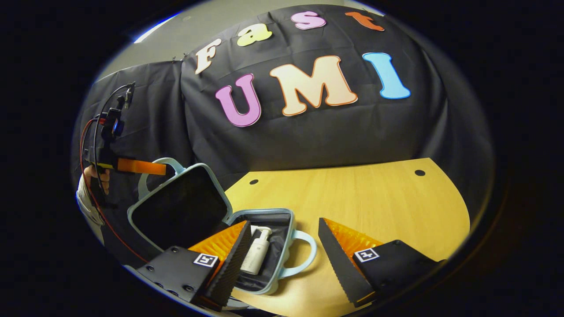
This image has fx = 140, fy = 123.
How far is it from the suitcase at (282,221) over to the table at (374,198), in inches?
~14.3 in
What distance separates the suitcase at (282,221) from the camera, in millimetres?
Somewhere near 414 mm.
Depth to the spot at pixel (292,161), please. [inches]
33.0 in.
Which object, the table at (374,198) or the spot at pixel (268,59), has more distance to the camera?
Probably the spot at pixel (268,59).
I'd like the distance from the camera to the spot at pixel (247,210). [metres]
Looks like 0.456 m.
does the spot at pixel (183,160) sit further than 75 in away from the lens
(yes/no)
No.
